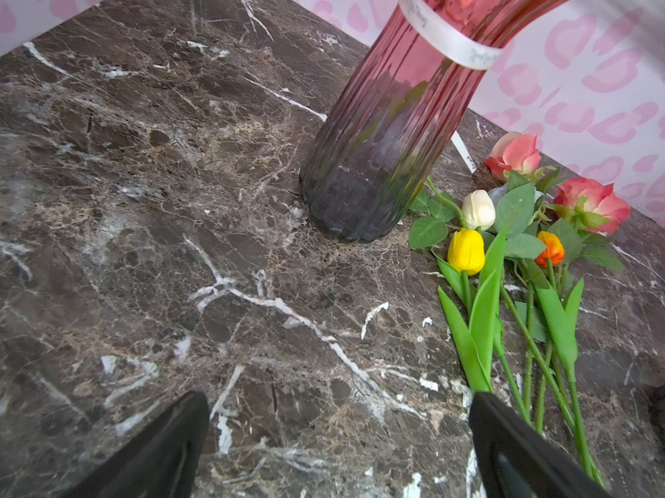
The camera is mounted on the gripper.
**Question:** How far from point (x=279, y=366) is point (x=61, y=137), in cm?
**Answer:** Straight line: 24 cm.

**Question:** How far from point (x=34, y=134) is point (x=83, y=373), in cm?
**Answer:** Straight line: 18 cm.

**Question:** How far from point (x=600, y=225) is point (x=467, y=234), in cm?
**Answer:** Straight line: 23 cm.

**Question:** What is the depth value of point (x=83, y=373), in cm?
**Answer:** It's about 17 cm away.

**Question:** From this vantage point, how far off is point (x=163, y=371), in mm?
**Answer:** About 178 mm.

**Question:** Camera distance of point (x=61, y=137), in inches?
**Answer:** I'd say 9 in.

